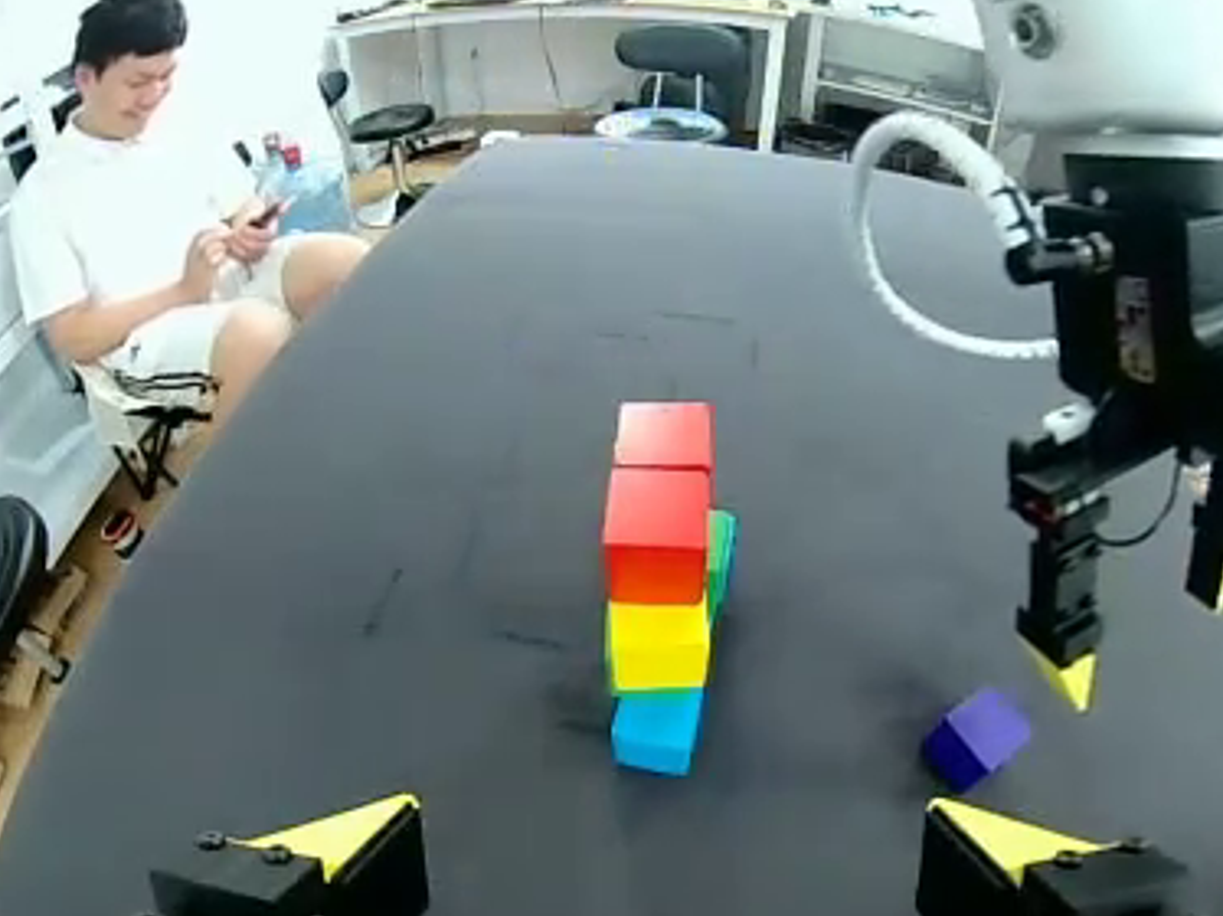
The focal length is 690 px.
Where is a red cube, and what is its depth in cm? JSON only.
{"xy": [655, 528], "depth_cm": 20.2}
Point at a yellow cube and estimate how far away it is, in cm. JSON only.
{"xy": [655, 639], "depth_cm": 21.4}
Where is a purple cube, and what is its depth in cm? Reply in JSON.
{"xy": [982, 731], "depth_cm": 25.6}
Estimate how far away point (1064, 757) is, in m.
0.278
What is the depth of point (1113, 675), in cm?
30.4
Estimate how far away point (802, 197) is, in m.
0.613
